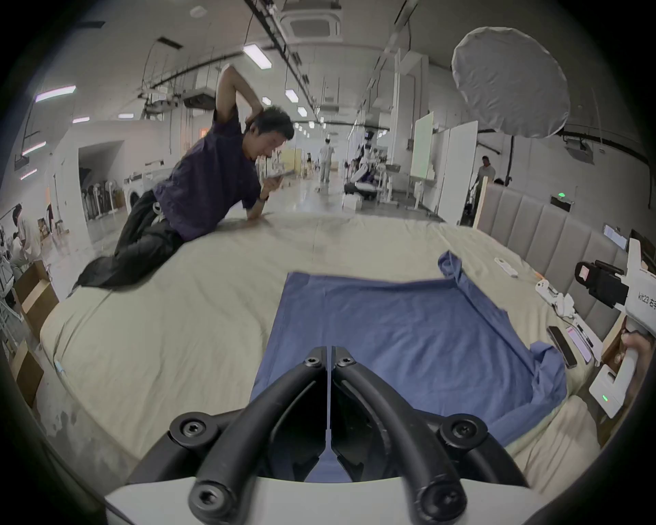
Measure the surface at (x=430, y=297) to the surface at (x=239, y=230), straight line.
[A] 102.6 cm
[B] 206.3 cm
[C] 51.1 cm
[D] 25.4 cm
C
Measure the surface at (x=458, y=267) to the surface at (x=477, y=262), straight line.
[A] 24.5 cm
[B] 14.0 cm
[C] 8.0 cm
B
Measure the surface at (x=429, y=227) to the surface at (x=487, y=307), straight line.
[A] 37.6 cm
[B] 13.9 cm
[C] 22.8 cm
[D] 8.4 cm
A
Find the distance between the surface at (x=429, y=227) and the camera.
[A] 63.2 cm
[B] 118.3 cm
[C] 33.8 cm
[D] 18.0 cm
A
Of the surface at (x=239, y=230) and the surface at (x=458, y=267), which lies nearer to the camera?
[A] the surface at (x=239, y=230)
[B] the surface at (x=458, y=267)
B
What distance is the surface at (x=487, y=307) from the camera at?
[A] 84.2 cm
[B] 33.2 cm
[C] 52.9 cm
B
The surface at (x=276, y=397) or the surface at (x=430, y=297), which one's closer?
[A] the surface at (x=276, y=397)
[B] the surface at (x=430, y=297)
A
